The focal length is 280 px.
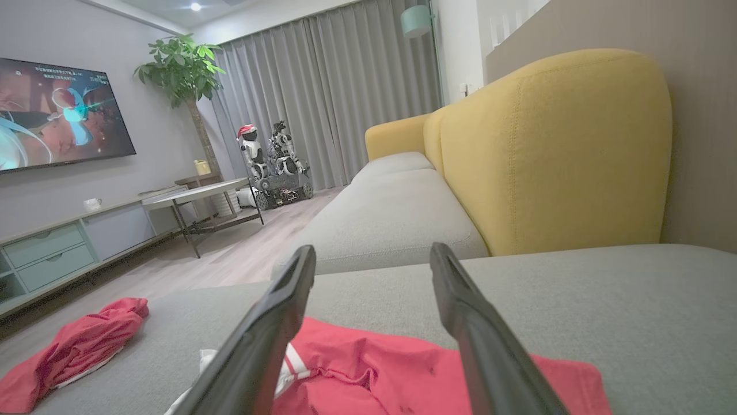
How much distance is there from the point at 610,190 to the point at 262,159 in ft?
12.239

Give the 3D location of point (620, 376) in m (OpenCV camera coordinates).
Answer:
(0.204, 0.118, 0.221)

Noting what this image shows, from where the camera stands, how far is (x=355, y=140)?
371.5cm

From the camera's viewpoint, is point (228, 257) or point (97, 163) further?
point (97, 163)

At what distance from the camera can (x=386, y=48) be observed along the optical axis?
10.964 ft

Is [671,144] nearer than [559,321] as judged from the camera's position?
No

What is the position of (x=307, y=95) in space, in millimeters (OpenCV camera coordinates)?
(-791, -1720, 3610)

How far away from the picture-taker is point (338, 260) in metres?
0.693

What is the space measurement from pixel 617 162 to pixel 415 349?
1.701 ft

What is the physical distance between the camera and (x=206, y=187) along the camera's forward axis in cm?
225.5

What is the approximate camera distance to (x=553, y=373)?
0.220 m

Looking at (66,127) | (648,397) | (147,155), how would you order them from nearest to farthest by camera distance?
(648,397) → (66,127) → (147,155)

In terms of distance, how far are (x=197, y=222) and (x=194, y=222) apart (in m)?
0.064

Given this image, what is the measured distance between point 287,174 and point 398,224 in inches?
119.01

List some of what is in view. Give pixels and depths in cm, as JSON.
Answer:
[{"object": "red cloth", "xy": [374, 374], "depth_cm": 24.0}, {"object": "table", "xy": [190, 198], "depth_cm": 199.0}]

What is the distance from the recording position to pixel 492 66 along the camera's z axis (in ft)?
4.867

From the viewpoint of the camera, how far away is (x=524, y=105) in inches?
19.75

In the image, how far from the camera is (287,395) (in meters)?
0.250
